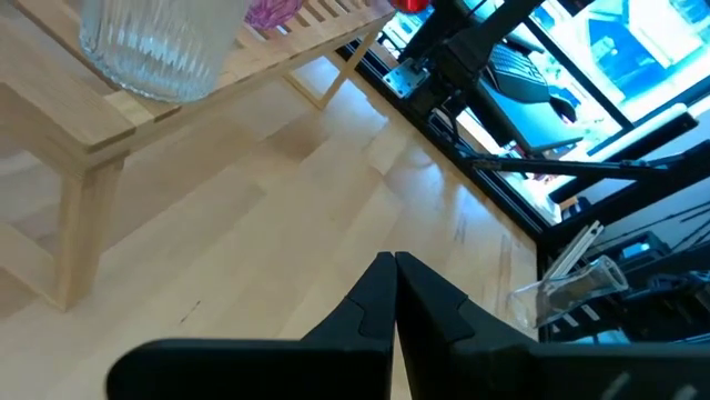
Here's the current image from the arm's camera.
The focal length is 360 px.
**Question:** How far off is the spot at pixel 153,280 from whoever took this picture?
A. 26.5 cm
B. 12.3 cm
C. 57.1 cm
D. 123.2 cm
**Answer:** A.

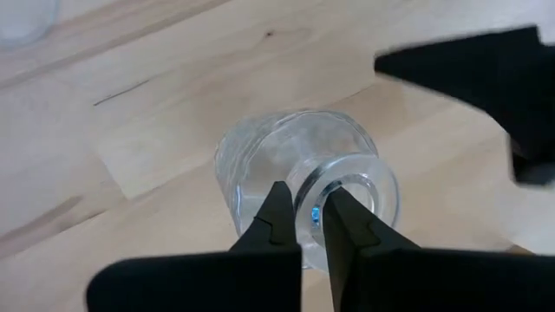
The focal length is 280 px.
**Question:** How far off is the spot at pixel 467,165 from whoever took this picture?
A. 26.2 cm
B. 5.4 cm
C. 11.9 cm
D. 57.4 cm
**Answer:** A.

